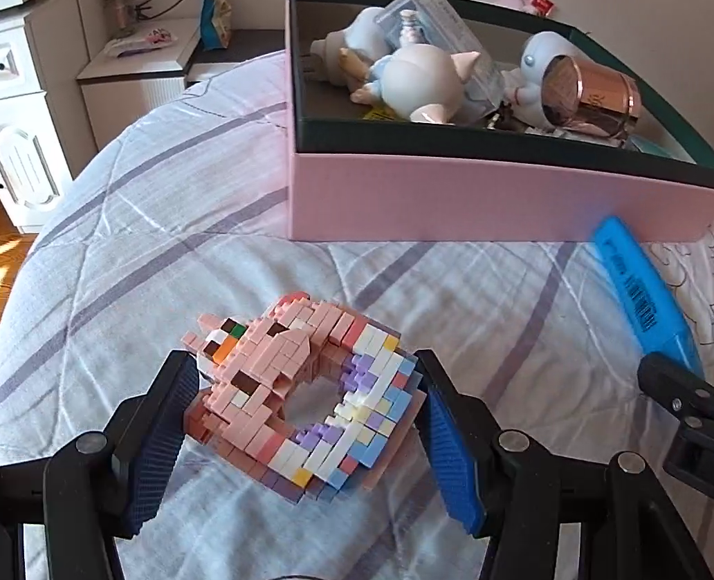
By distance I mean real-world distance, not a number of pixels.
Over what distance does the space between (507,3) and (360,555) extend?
1348 millimetres

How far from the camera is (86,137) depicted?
90.3 cm

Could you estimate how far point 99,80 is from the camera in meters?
0.81

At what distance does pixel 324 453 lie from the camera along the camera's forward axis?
89 millimetres

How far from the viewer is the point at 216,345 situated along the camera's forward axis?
0.11 m

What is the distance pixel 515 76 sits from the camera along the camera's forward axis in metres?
0.26

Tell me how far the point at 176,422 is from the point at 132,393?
43mm

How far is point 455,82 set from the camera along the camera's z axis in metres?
0.17

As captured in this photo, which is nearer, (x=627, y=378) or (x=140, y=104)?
(x=627, y=378)

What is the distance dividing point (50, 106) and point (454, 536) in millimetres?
1043

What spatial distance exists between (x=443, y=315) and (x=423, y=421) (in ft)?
0.21

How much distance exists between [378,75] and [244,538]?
0.21 meters

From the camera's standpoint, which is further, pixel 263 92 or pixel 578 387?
pixel 263 92

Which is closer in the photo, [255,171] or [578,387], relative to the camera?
[578,387]

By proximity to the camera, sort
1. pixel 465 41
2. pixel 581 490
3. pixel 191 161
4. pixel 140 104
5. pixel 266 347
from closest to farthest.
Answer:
pixel 581 490 → pixel 266 347 → pixel 191 161 → pixel 465 41 → pixel 140 104

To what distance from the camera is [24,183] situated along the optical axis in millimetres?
845

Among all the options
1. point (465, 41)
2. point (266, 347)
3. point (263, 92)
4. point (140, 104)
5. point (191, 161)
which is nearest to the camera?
point (266, 347)

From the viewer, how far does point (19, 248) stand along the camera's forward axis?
0.96 m

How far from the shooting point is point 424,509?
0.383 feet

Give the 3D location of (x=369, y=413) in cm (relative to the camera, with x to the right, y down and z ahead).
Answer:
(0.3, 2.8, 9.5)

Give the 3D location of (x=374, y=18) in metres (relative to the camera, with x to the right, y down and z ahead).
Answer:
(0.015, -0.159, 0.216)

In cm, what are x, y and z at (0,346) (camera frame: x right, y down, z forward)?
(-13.7, 2.7, 12.3)

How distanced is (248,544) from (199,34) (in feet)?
3.92
